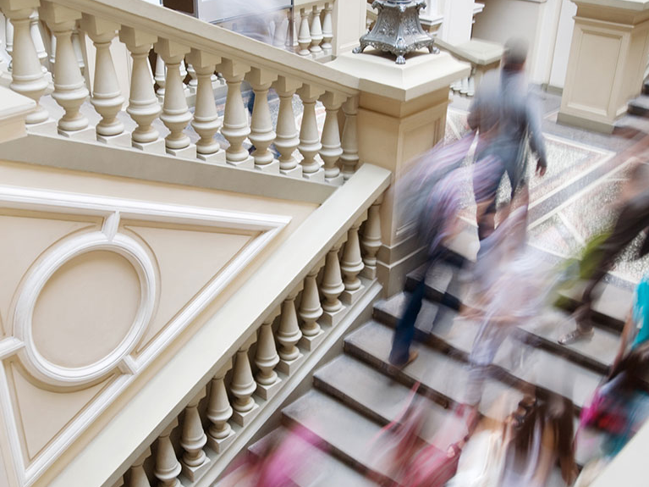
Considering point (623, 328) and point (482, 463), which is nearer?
point (482, 463)

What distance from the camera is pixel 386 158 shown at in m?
4.21

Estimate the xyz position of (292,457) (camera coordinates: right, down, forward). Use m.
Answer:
(-0.17, 1.15, 4.04)

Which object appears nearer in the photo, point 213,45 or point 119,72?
point 213,45

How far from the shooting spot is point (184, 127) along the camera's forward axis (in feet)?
11.1

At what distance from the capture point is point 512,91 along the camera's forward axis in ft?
12.8

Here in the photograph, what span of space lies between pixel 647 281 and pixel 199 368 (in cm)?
212

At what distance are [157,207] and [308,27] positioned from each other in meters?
5.74

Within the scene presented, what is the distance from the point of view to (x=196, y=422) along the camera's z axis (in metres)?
3.77

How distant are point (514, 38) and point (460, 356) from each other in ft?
5.71

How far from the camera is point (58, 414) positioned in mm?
3243

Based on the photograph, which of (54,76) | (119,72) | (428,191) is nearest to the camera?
(54,76)

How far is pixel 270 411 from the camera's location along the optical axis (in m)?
4.15

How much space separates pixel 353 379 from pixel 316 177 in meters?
1.16

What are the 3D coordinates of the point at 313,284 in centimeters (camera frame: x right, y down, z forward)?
(-6, 22, 413)

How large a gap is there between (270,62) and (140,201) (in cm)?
92

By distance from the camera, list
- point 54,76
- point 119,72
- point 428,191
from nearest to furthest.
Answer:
point 54,76, point 428,191, point 119,72

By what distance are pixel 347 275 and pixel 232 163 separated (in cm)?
113

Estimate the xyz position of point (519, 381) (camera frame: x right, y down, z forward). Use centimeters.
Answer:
(100, 71, 391)

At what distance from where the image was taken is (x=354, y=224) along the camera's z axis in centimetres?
418

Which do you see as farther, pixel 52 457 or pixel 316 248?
pixel 316 248

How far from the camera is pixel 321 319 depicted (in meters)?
4.41

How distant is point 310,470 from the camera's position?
13.1 feet
